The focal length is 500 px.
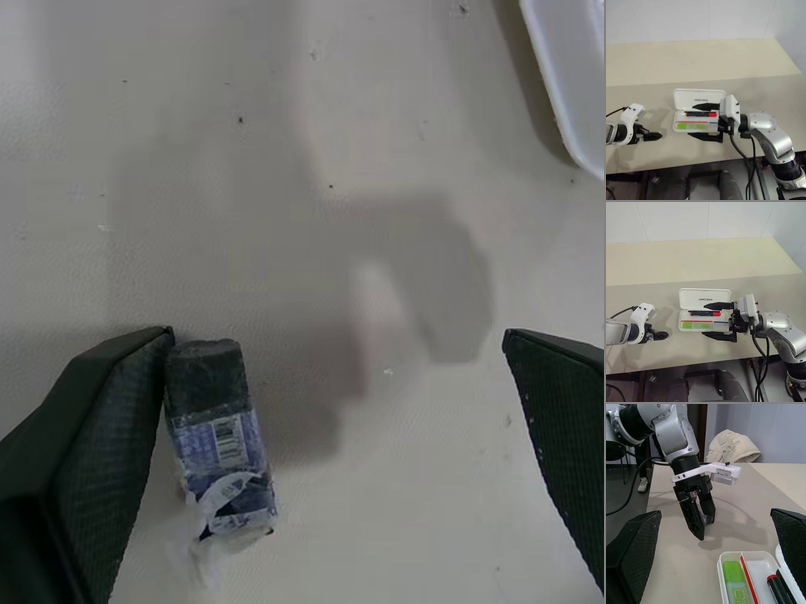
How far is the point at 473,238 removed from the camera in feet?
0.397

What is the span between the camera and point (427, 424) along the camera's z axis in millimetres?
118

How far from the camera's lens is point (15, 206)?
96 mm

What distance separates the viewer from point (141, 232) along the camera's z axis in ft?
0.333

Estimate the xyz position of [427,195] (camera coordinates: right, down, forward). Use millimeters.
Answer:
(30, -25, 118)

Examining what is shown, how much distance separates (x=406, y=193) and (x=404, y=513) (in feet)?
0.249

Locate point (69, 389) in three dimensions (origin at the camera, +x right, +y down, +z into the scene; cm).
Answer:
(-3.2, 1.2, 6.9)

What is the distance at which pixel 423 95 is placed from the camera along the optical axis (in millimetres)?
116

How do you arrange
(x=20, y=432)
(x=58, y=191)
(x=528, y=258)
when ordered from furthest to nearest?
(x=528, y=258)
(x=58, y=191)
(x=20, y=432)

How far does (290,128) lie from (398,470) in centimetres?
8.2

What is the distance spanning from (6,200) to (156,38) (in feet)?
0.144

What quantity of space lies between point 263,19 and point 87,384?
0.084 metres

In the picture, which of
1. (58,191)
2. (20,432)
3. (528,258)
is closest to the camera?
(20,432)

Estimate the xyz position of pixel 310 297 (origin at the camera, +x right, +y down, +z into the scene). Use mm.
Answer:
(2, -1, 112)

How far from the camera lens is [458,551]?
0.394 feet

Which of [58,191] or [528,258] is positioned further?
[528,258]

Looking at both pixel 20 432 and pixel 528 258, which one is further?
pixel 528 258

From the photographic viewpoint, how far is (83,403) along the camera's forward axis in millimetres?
67

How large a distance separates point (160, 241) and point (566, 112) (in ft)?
0.320

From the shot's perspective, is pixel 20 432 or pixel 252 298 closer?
pixel 20 432

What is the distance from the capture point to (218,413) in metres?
0.093

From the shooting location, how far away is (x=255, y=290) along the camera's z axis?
0.108 metres

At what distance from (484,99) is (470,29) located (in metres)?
0.017
